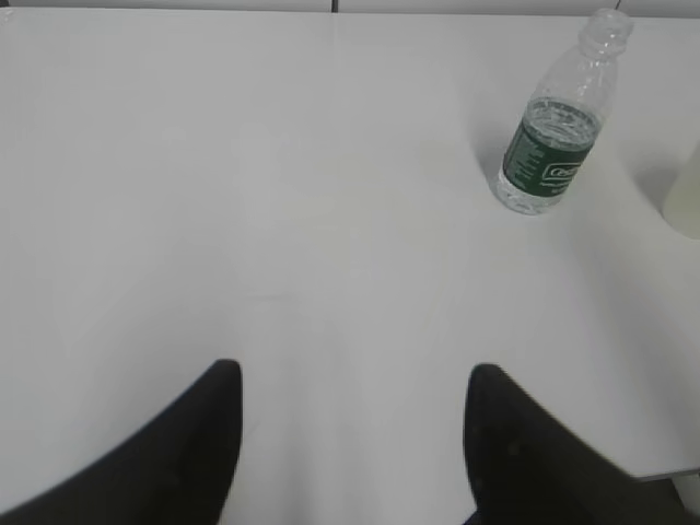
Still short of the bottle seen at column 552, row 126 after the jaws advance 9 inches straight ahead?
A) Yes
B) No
A
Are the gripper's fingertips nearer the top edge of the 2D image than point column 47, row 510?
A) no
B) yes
B
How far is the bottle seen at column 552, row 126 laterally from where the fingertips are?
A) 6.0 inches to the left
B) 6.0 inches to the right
B
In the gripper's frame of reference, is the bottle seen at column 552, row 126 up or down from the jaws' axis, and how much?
0.3 inches up
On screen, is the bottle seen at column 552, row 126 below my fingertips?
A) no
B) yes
A
